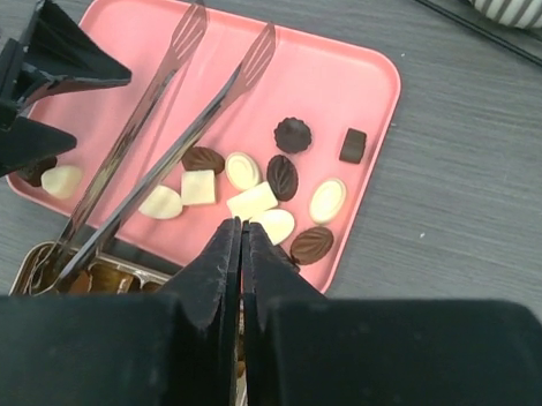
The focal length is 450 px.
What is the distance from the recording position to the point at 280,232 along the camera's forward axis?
1.111 ft

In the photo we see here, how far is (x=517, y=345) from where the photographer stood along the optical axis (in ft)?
0.112

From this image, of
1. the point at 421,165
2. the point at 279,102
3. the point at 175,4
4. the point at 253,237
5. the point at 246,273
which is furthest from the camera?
the point at 175,4

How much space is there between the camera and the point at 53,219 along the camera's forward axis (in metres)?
0.387

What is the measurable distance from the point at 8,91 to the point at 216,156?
165mm

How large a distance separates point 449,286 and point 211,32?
29.2 centimetres

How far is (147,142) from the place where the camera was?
389mm

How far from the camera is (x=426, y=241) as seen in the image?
0.340 m

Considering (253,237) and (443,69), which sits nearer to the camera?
(253,237)

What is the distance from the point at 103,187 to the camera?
384 mm

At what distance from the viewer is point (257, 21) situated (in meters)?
0.390

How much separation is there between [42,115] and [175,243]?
186 millimetres

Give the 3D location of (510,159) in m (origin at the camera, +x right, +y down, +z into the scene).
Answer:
(0.180, -0.033, 0.346)

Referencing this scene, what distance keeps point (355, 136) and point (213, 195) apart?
11.8cm

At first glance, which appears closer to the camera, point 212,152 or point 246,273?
point 246,273

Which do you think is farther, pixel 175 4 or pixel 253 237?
pixel 175 4

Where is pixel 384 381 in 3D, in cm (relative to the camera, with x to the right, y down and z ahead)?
(0.8, 1.2, 3.2)

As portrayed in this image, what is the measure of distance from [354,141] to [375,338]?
32.0cm

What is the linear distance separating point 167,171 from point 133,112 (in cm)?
7.4

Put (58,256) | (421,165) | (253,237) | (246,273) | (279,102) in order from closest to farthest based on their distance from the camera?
1. (246,273)
2. (253,237)
3. (58,256)
4. (421,165)
5. (279,102)

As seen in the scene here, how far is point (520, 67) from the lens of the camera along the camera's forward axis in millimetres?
363

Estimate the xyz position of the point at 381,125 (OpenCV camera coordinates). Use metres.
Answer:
(0.088, -0.063, 0.363)

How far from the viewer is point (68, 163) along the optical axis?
39.5 centimetres
